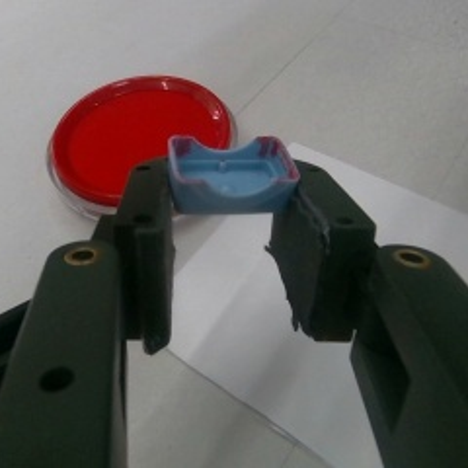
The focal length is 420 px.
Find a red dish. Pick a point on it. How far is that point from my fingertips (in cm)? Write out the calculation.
Where the fingertips would meet: pixel (213, 215), depth ~ 10.8 cm
Red dish: pixel (116, 129), depth ~ 18.3 cm
Ahead = object depth - fingertip depth = 18.3 - 10.8 = 7.5 cm
Right of the fingertips ~ -3.9 cm
Down from the fingertips ~ -4.1 cm
Distance = sqrt(ahead**2 + right**2 + down**2) = sqrt(7.5**2 + (-3.9)**2 + (-4.1)**2) = 9.4 cm
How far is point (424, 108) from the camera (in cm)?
19.2
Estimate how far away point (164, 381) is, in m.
0.132
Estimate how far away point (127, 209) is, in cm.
8.5
